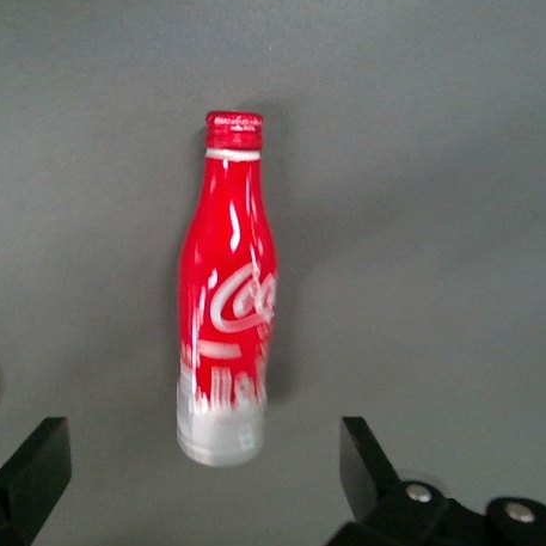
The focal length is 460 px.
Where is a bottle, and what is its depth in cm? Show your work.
Pixel: (227, 270)
Edge pixels: (219, 465), (235, 112)
Size in the image = √((235 - 219)² + (465 - 112)²) = 353 px
Physical size ≈ 18.1 cm
Distance = focal length · physical size / size in the image = 460 · 18.1 / 353 = 23.6 cm
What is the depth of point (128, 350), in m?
0.274
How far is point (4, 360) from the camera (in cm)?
27.0
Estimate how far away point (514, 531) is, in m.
0.084
